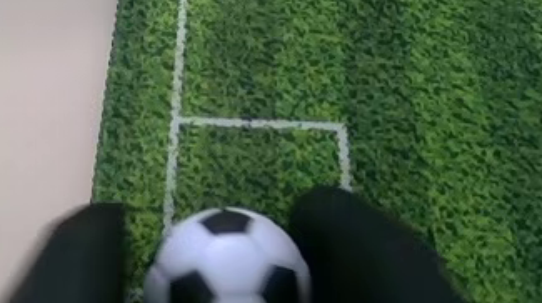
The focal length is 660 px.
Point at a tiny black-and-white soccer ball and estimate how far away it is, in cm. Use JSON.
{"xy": [227, 282], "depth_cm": 8.0}
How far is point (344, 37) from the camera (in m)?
0.124
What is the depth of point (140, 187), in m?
0.110
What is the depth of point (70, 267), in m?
0.075
